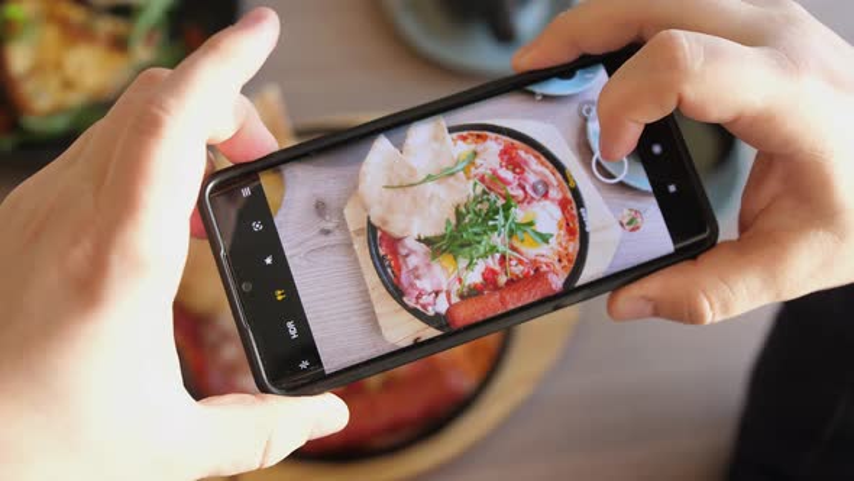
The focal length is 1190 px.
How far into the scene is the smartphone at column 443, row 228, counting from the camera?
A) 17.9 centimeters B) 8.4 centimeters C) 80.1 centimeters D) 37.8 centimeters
D) 37.8 centimeters

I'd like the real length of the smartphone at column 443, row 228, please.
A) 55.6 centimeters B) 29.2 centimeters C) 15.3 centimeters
C) 15.3 centimeters

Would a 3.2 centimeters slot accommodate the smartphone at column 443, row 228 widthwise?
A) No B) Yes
A) No

